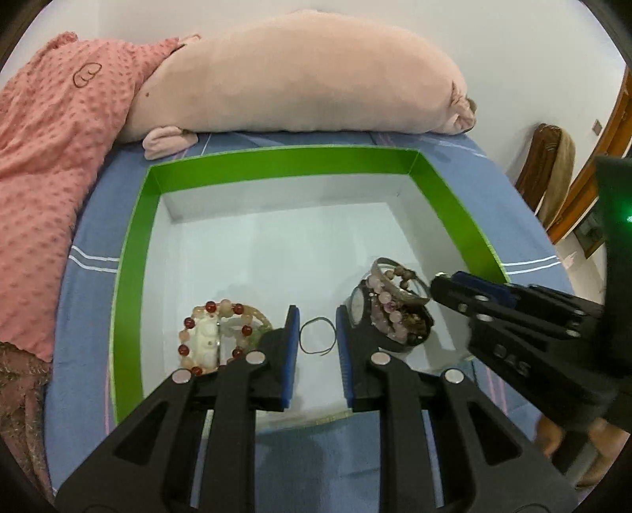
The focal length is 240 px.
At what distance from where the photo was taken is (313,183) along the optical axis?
9.29 inches

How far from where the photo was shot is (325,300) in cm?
20.0

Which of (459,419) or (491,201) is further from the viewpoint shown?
(491,201)

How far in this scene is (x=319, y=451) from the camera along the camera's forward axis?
0.129 m

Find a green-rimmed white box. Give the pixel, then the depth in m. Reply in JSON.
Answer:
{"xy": [130, 253], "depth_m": 0.130}

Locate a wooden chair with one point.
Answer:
(546, 174)

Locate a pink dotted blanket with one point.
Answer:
(51, 166)

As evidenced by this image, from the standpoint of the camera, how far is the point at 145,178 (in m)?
0.158

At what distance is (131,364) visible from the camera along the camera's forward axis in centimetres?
10.2

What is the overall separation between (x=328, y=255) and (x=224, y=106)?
0.253 meters

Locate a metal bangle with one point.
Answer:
[395,289]

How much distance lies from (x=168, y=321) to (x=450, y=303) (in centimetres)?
21.2

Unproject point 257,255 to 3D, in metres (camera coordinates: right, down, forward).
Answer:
(-0.053, 0.004, 0.216)

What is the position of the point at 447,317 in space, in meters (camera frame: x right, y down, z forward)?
(0.124, 0.063, 0.200)

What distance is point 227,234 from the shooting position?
0.225m

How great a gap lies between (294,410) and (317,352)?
49 millimetres

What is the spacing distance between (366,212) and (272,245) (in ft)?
0.365

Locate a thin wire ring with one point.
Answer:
[318,336]

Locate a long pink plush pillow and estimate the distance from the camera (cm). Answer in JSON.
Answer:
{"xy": [300, 79], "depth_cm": 26.8}

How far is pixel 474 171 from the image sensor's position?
386 millimetres

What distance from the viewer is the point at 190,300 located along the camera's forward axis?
0.600ft

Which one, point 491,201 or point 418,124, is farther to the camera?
point 418,124
